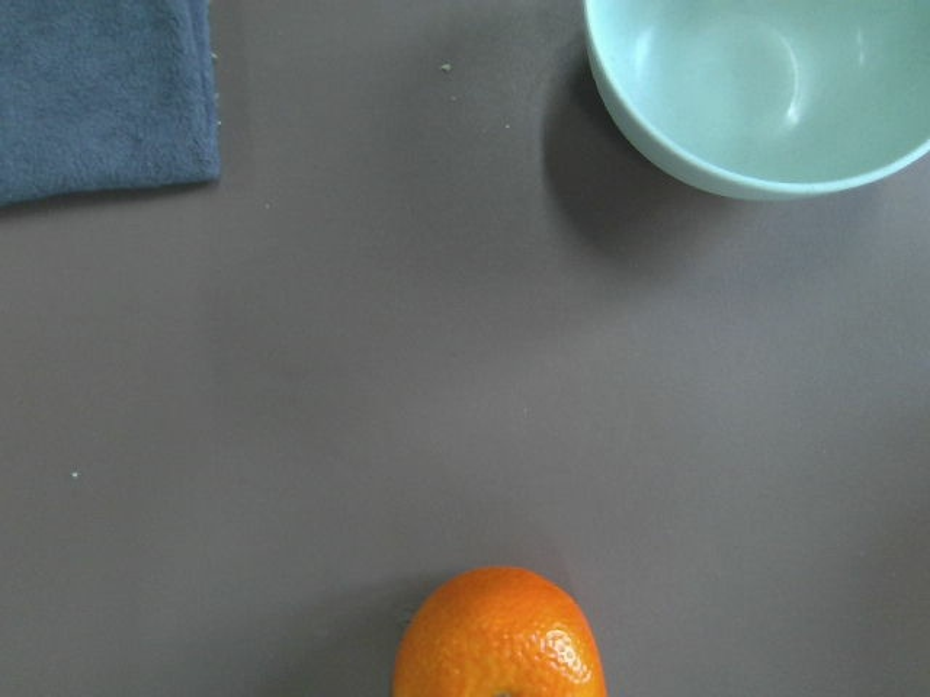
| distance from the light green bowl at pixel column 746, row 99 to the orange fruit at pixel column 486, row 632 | 222 mm |
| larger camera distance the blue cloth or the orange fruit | the blue cloth |
